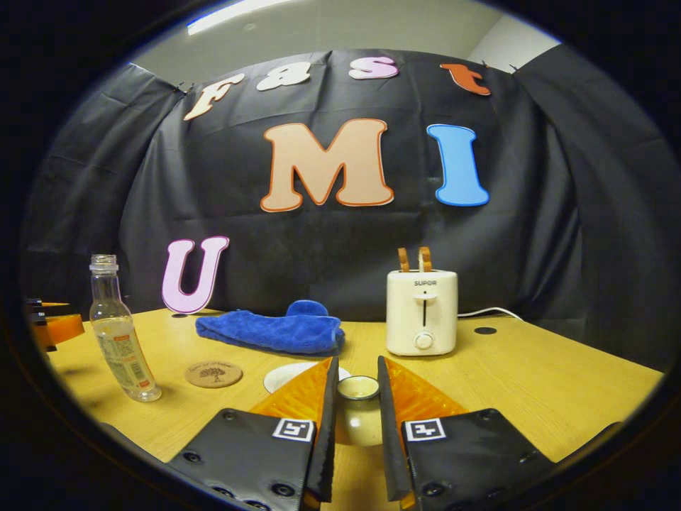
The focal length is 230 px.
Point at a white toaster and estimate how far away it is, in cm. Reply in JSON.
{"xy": [421, 311], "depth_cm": 36.5}
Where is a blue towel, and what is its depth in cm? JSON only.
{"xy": [272, 330], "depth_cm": 42.9}
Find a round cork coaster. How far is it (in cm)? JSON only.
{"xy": [213, 374], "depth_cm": 25.0}
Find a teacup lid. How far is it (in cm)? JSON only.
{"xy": [358, 389], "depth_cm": 11.3}
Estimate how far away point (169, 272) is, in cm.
63.5
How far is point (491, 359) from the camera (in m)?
0.315
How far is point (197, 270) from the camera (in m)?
0.652
